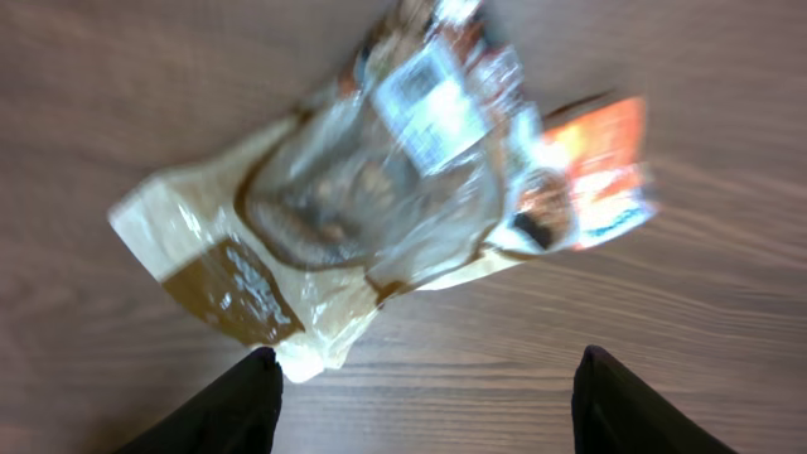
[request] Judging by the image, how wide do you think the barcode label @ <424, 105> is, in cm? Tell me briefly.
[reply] The real width of the barcode label @ <424, 105> is roughly 4.0 cm.
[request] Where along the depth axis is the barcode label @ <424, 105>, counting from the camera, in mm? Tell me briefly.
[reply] The barcode label @ <424, 105> sits 196 mm from the camera.
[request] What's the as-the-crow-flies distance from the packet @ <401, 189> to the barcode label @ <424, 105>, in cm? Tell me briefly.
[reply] A string stretched from the packet @ <401, 189> to the barcode label @ <424, 105> would measure 4.3 cm.
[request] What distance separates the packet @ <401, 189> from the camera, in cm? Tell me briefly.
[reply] Measured from the camera, the packet @ <401, 189> is 21.2 cm away.
